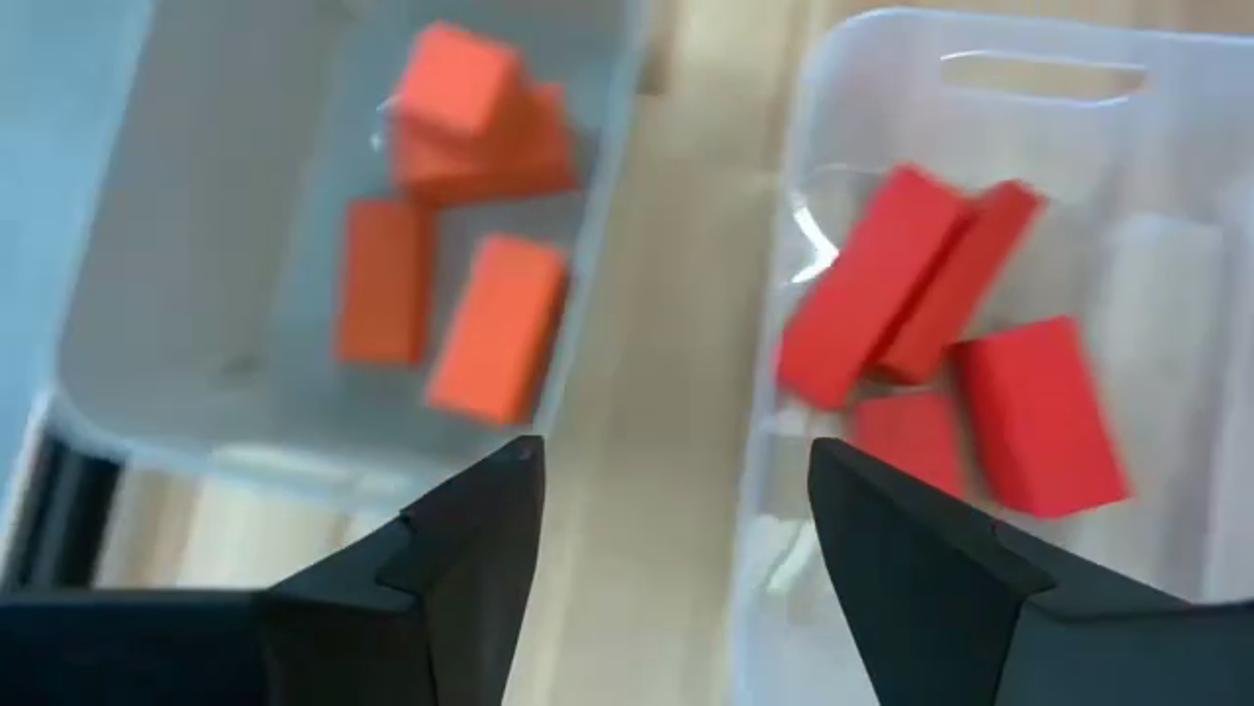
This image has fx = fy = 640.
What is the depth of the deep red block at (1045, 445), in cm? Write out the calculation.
Real size ≈ 6.1 cm
Endpoints: (1009, 329), (1066, 513)
Size in the image = sqrt((1066 - 1009)^2 + (513 - 329)^2) = 193 px
Distance from the camera = focal length * real size / size in the image = 640 * 6.1 / 193 = 20.2 cm
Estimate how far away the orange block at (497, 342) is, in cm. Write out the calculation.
Real size ≈ 6.2 cm
Endpoints: (472, 415), (533, 243)
Size in the image = sqrt((533 - 472)^2 + (415 - 243)^2) = 182 px
Distance from the camera = focal length * real size / size in the image = 640 * 6.2 / 182 = 21.8 cm
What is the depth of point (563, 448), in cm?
24.3
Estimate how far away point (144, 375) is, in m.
0.20
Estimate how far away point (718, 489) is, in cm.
23.9
